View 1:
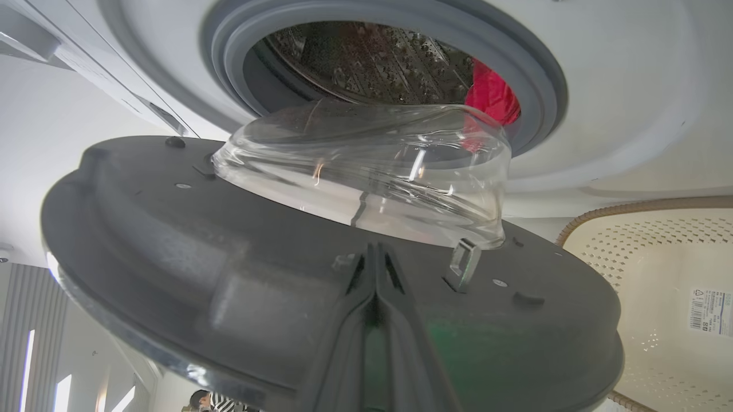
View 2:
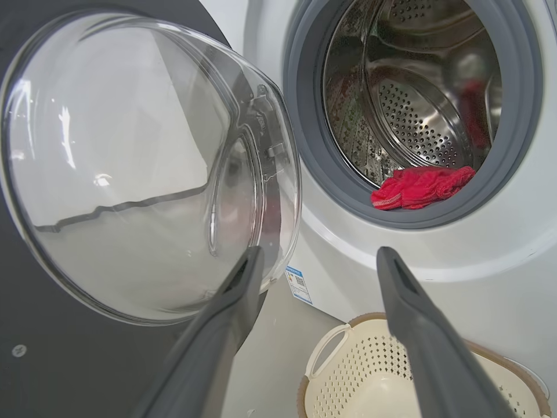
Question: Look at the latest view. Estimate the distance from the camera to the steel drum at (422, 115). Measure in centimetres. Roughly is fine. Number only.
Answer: 67

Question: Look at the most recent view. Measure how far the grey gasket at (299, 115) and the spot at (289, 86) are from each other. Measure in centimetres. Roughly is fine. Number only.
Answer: 5

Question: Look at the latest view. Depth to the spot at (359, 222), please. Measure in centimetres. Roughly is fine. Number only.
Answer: 47

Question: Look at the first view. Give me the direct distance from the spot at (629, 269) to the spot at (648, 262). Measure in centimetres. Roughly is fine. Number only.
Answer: 2

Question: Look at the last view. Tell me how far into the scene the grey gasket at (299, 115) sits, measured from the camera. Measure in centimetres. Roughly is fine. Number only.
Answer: 47

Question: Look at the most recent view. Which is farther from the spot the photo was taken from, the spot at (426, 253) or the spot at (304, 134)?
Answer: spot at (304, 134)

